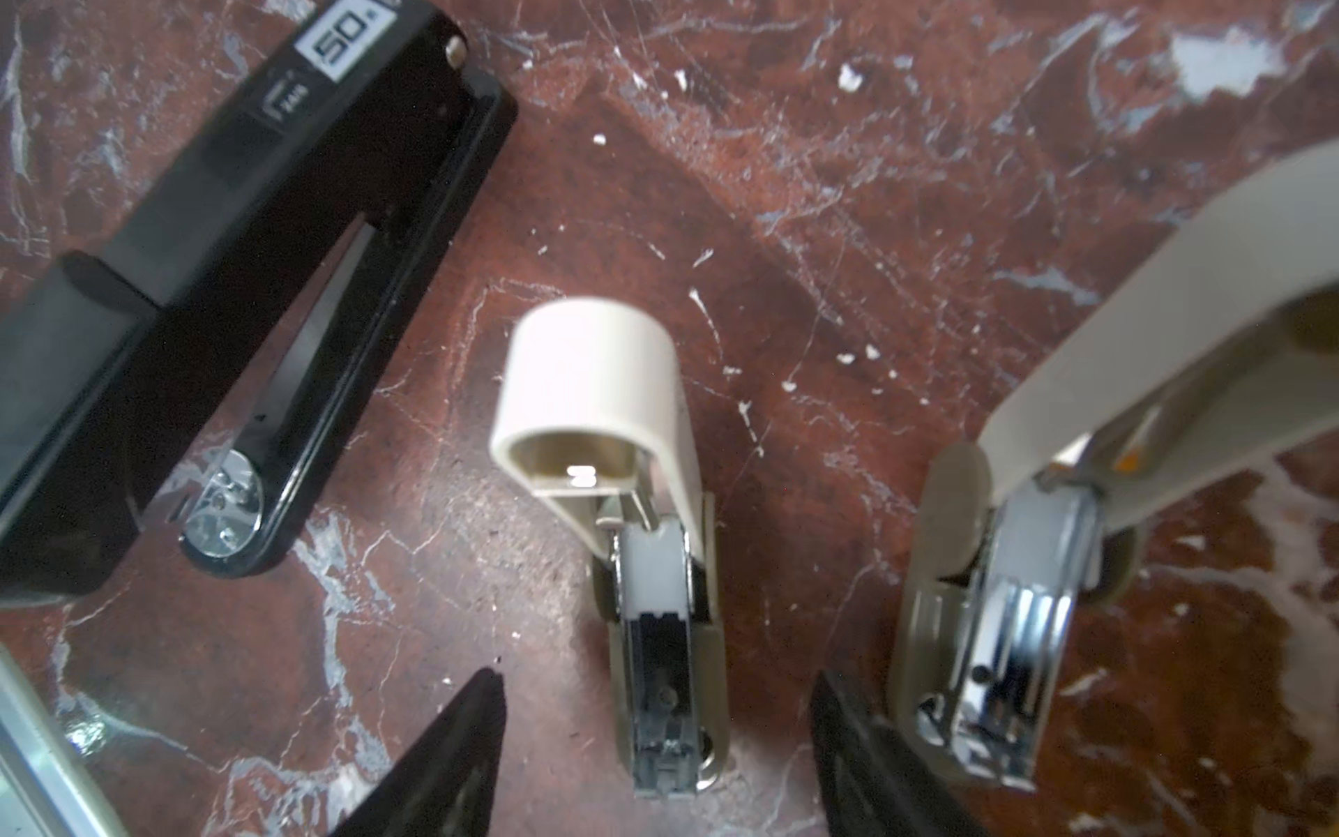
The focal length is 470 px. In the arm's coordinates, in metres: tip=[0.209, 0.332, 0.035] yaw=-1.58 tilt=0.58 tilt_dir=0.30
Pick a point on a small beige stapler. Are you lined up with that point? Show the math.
Small beige stapler: pixel (656, 579)
Going straight down, the gripper lands at: (652, 678)
Gap right in the picture ~ 0.002 m
Gap up in the picture ~ 0.020 m
Picture right, in the arm's axes = (cos(yaw), sin(yaw)) = (cos(-1.58), sin(-1.58)) = (-0.009, -1.000)
Picture up, in the arm's axes = (-sin(yaw), cos(yaw)) = (1.000, -0.009)
Move = gap right * picture right + gap up * picture up = 0.002 * (-0.009, -1.000) + 0.020 * (1.000, -0.009) = (0.020, -0.002) m
Target = tip + move = (0.209, 0.332) + (0.020, -0.002) = (0.229, 0.330) m
Distance to move = sqrt(0.020**2 + (-0.002)**2) = 0.02010 m
Lined up (within 0.02 m)? 0.02010 >= 0.02, so no
